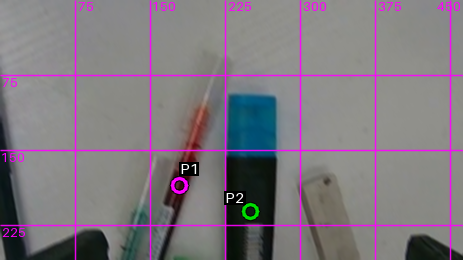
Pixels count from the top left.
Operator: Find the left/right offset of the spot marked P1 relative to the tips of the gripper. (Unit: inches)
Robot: 1.7 in left
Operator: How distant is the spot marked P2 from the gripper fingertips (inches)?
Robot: 4.3 in
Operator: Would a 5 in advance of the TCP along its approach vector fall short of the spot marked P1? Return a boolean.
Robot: false
